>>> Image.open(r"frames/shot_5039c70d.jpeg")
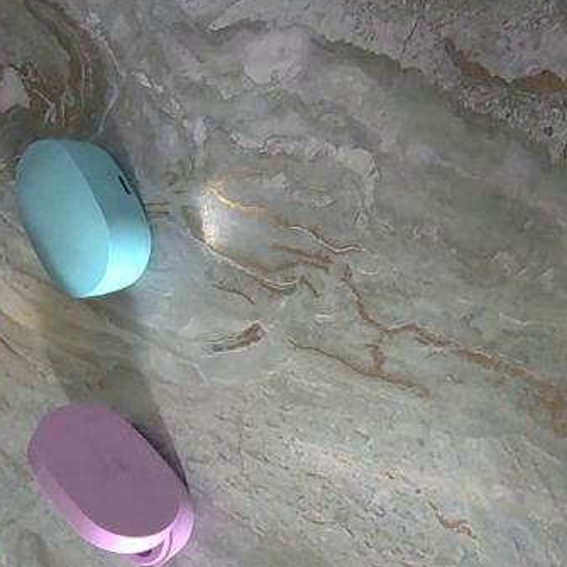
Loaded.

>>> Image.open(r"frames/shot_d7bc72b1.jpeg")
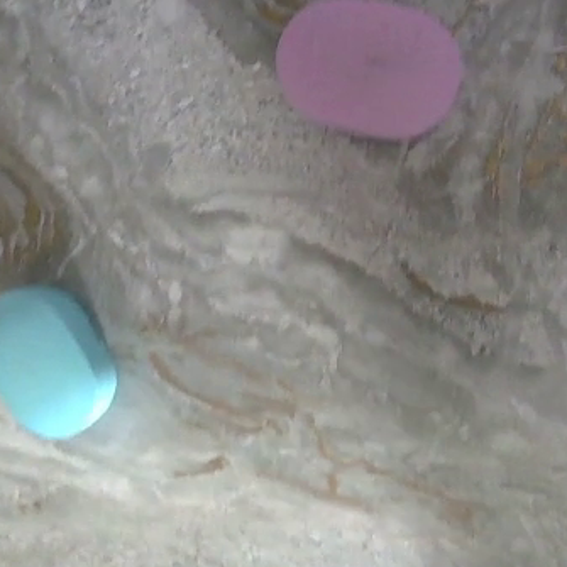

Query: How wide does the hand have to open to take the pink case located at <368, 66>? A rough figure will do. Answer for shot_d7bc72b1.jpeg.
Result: 4 centimeters.
